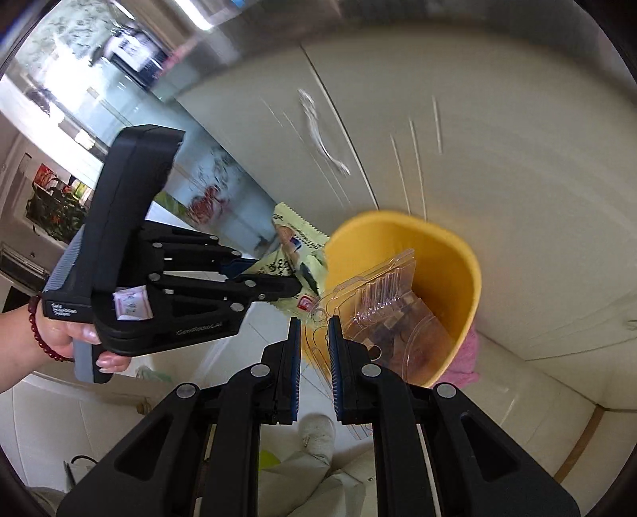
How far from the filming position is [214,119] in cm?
40.8

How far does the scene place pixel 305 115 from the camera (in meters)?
0.260

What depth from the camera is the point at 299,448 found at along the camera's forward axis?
0.641m

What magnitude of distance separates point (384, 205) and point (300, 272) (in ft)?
0.757

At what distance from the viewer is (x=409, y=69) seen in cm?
12.6

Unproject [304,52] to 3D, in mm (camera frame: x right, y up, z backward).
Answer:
(-12, 186, -159)

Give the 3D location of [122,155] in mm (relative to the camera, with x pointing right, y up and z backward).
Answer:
(-71, 38, -62)

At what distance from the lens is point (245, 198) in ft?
2.568

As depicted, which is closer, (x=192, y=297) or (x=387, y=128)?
(x=192, y=297)

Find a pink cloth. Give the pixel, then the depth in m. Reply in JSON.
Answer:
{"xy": [464, 357], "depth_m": 0.384}

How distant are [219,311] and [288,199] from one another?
57.8 cm

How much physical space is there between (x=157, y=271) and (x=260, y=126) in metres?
0.329

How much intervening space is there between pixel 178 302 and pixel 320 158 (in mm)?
299

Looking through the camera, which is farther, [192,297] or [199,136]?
[199,136]

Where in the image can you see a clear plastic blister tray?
[378,313]

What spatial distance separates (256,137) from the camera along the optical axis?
390 mm

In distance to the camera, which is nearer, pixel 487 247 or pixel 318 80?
pixel 318 80

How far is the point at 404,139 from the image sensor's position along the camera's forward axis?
20.3 centimetres

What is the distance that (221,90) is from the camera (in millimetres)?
284

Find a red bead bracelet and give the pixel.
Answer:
[33,327]
